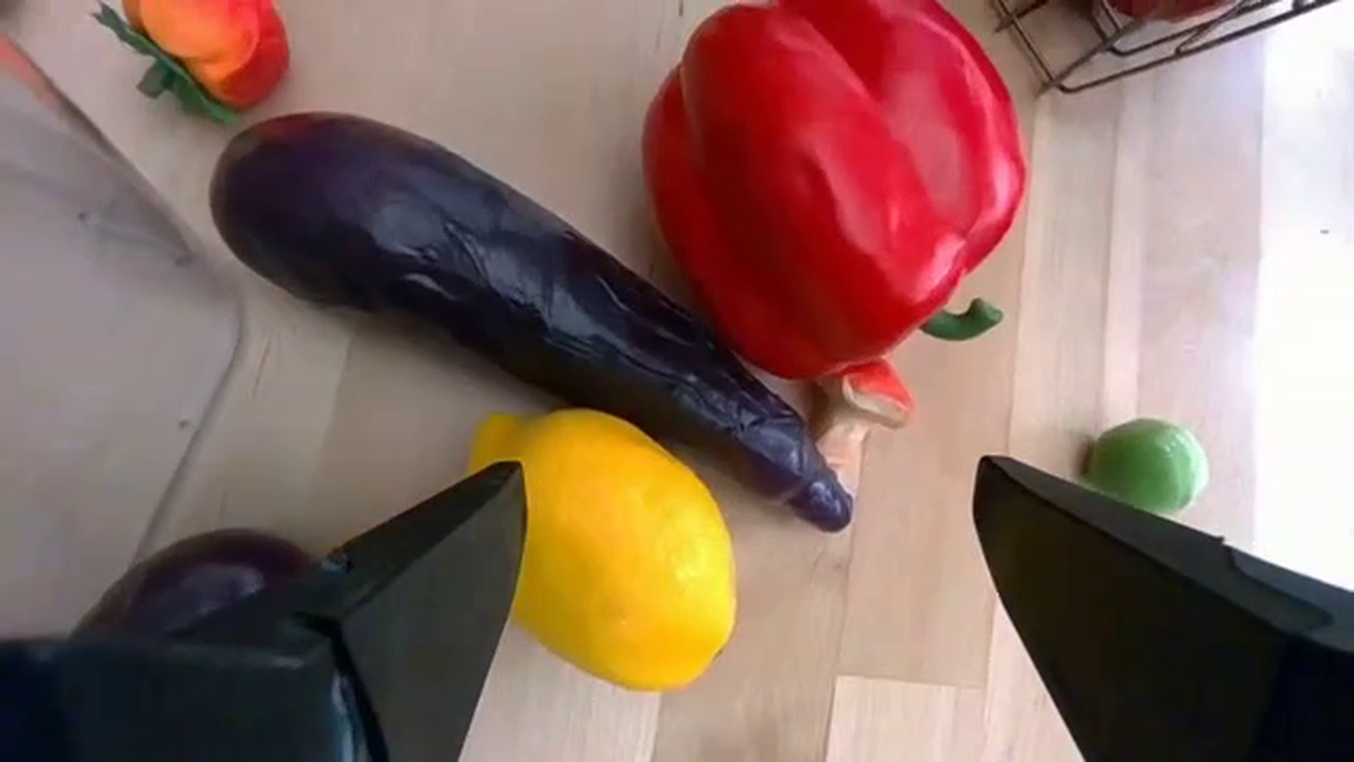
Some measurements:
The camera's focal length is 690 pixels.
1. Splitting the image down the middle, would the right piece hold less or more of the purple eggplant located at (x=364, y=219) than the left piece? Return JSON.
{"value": "less"}
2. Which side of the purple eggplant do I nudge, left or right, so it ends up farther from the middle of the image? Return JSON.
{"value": "right"}
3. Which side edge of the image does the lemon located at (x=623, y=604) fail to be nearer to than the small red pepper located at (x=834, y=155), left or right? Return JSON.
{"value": "right"}
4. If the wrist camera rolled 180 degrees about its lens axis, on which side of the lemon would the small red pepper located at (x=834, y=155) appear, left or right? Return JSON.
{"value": "left"}
